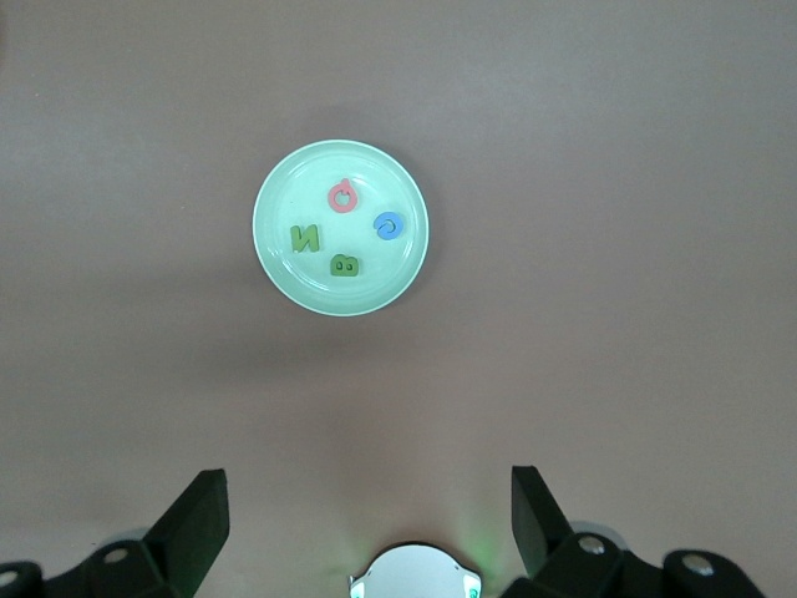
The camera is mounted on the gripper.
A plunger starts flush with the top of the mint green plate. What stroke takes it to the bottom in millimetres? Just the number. 19
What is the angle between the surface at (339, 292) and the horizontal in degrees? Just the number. 21
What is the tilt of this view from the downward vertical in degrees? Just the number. 15
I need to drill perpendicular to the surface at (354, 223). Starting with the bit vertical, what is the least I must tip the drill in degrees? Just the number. 0
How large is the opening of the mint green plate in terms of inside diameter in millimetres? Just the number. 184
